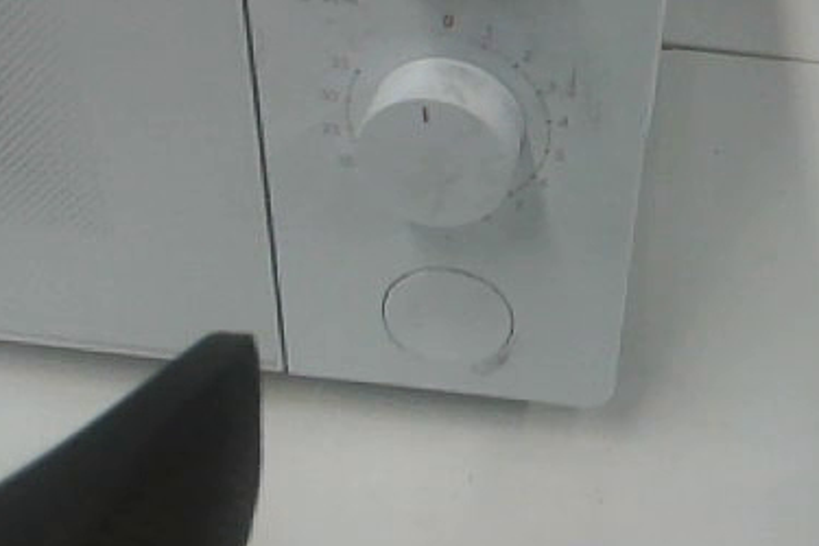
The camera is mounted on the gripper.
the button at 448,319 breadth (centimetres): 3.5
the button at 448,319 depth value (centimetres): 29.4
